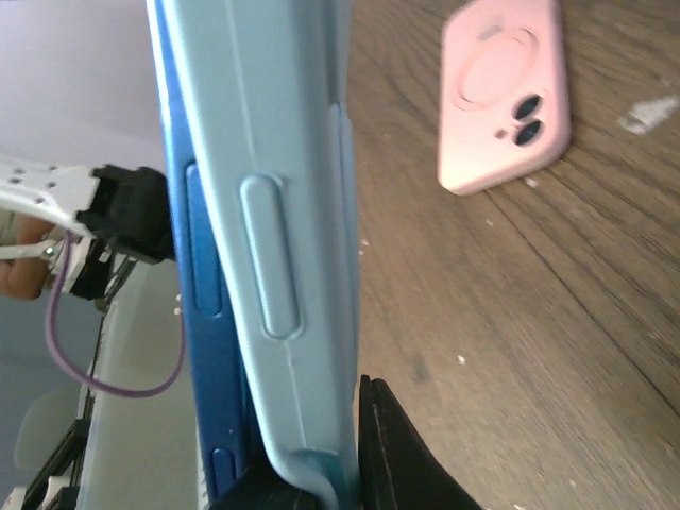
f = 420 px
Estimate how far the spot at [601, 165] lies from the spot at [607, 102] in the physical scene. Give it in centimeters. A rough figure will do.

My estimate is 4 cm.

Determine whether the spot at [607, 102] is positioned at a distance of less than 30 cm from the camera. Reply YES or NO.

YES.

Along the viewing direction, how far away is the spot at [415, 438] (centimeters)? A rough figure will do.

Approximately 7 cm.

